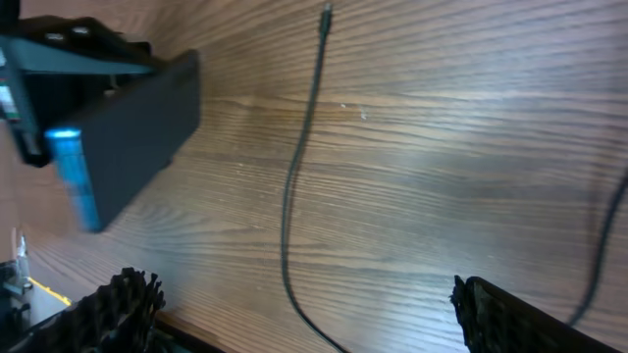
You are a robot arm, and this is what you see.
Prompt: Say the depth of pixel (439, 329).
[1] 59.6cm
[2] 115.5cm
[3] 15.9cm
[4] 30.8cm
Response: 4

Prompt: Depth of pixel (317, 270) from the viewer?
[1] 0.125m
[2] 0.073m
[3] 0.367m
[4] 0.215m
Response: 3

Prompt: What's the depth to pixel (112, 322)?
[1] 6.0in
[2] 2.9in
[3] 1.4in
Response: 2

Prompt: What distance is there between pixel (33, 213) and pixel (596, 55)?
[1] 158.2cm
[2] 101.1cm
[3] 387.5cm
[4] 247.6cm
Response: 2

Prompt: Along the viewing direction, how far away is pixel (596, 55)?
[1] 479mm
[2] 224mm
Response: 2

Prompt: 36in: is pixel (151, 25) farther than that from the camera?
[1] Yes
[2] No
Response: 2

